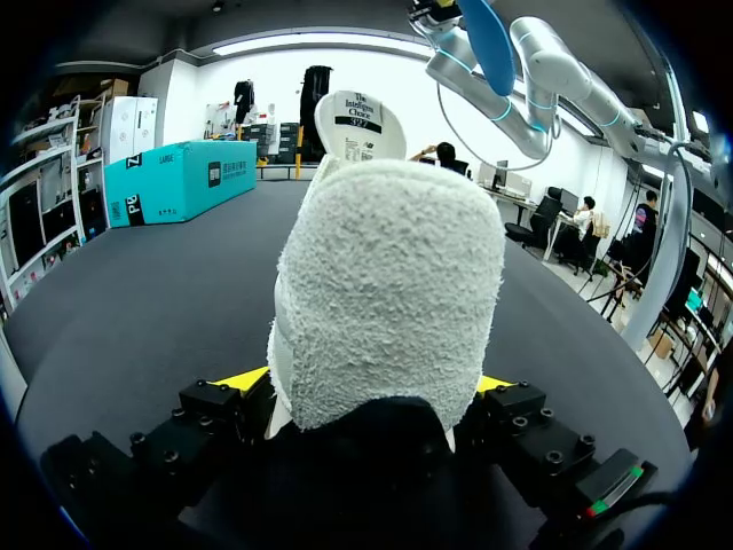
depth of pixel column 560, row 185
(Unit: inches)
117.7

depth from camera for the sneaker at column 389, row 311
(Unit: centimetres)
5.4

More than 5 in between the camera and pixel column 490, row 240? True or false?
False

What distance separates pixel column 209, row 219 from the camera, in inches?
14.9

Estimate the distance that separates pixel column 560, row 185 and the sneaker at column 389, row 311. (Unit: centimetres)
486.9

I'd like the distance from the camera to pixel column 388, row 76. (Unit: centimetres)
226.8

